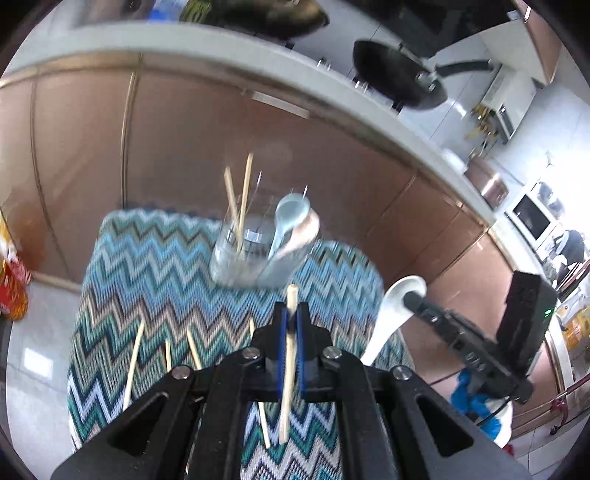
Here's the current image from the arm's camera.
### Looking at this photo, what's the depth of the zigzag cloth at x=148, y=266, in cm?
30.9

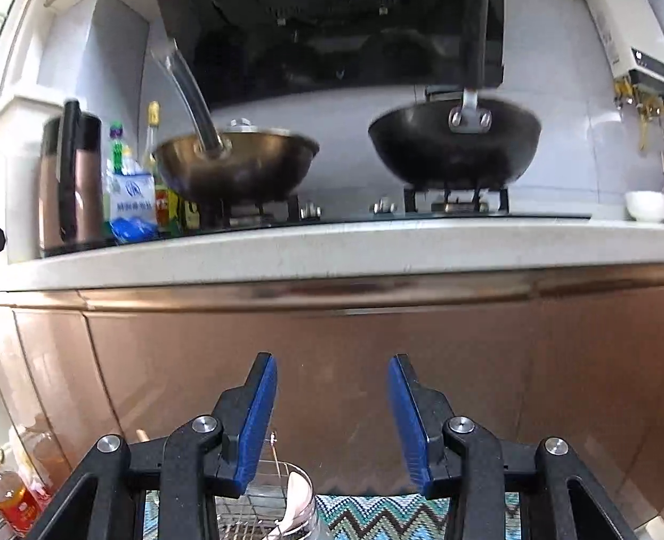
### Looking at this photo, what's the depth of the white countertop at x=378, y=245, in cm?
30.0

